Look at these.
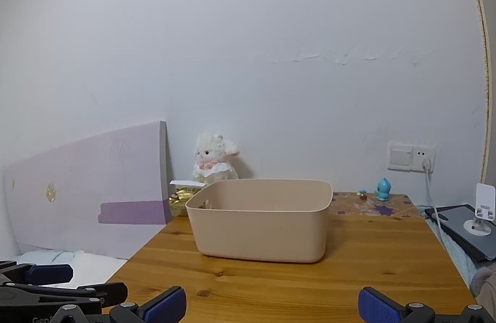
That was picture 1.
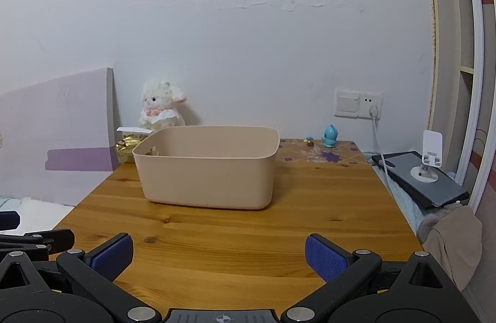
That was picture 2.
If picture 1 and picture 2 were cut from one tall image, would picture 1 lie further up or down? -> Up
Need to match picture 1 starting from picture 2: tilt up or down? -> Up
